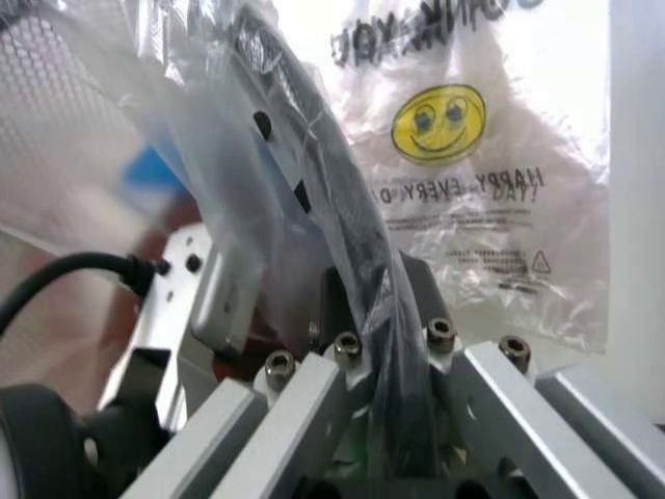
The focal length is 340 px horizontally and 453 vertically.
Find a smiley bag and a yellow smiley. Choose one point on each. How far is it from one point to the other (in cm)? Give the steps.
Smiley bag: at (470, 103), depth ≈ 36.2 cm
Yellow smiley: at (440, 125), depth ≈ 38.6 cm
Difference across the image ≈ 2.7 cm
Depth difference = 38.6 - 36.2 = 2.4 cm
Straight-line distance = sqrt(difference across the image^2 + depth difference^2) = sqrt(2.7^2 + 2.4^2) = 3.6 cm
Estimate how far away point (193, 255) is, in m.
0.140
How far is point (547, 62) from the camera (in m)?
0.296
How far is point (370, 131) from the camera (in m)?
0.421
